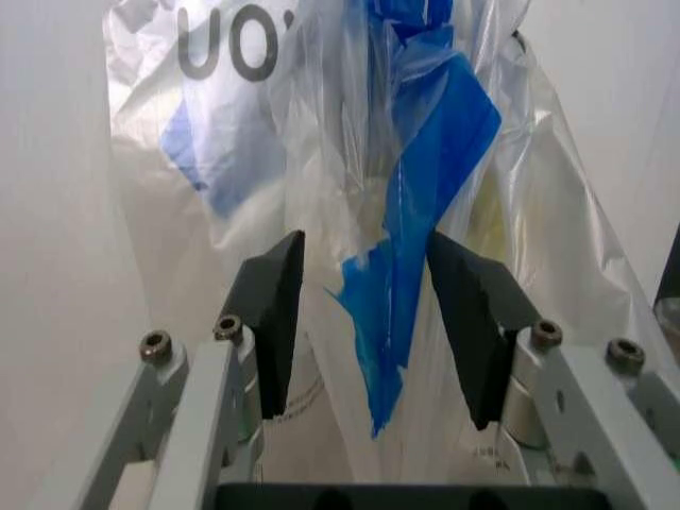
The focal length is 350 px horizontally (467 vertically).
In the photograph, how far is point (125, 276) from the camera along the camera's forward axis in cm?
25.0

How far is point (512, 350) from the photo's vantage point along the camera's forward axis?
0.296 feet

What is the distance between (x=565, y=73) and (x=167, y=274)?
37.4 cm

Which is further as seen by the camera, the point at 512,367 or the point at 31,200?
the point at 31,200

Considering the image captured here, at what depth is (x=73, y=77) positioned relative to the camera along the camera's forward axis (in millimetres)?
206

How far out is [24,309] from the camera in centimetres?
23.3

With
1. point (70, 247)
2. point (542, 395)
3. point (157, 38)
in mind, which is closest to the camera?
point (542, 395)

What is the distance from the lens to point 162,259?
0.20m

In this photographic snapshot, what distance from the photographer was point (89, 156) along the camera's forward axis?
221 millimetres

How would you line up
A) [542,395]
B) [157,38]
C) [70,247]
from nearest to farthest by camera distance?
[542,395] < [157,38] < [70,247]

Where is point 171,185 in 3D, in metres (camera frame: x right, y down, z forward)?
(-0.093, -0.031, 0.190)

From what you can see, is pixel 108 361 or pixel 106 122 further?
pixel 108 361

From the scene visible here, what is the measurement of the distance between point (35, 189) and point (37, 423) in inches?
5.41

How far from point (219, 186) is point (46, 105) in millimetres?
117

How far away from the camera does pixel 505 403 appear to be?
0.308 ft

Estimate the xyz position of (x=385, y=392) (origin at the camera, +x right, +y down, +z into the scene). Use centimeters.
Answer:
(1.9, 4.2, 14.5)

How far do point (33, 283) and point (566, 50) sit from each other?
1.515ft

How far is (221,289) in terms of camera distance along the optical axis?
20.1 centimetres

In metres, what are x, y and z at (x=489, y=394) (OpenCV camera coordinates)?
(0.042, 0.029, 0.097)

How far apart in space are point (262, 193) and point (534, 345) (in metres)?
0.16

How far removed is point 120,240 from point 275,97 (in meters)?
0.14

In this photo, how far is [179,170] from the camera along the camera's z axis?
190 millimetres

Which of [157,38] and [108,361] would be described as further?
[108,361]
